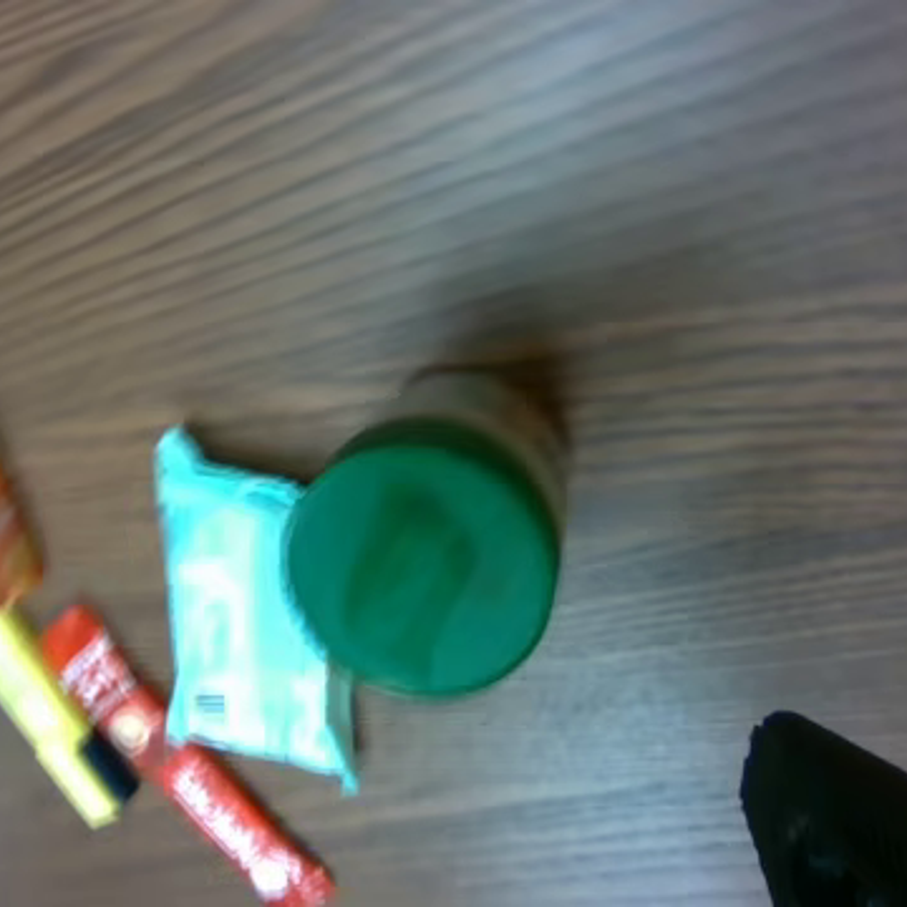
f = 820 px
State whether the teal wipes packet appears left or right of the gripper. left
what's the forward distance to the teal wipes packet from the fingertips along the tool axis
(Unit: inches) 6.1
